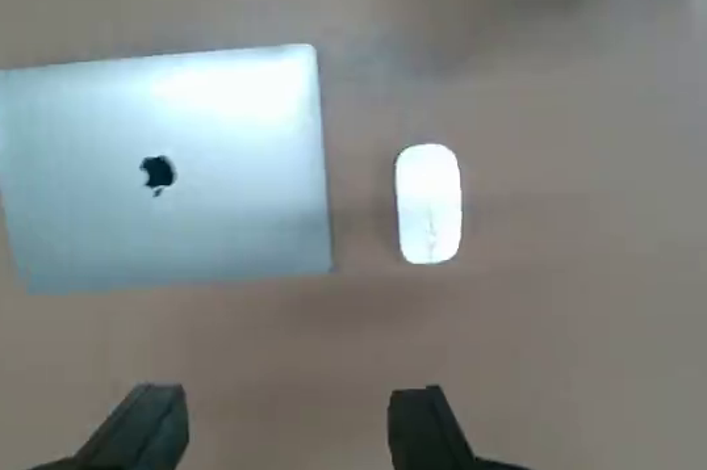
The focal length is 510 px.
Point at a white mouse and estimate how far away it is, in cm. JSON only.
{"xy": [427, 179], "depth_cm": 46.6}
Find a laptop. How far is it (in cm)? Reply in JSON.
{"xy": [167, 170], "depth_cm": 46.8}
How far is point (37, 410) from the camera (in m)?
0.529
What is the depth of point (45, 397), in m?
0.526
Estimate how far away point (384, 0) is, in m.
0.446
